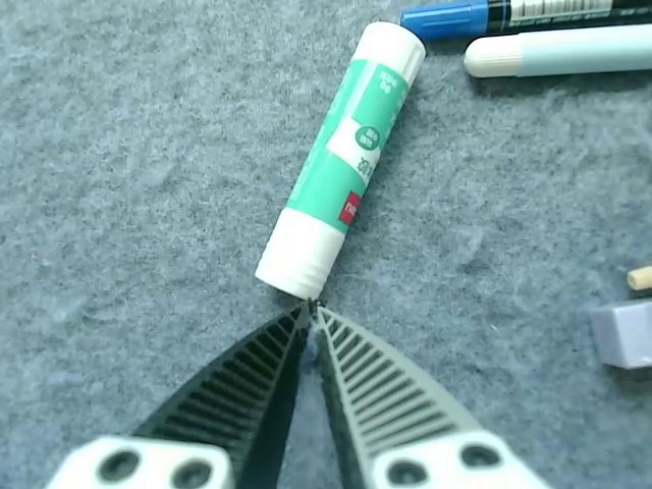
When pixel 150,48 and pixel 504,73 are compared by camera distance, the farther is pixel 150,48.
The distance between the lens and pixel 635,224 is 0.130m.
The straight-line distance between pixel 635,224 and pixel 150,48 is 0.164m.
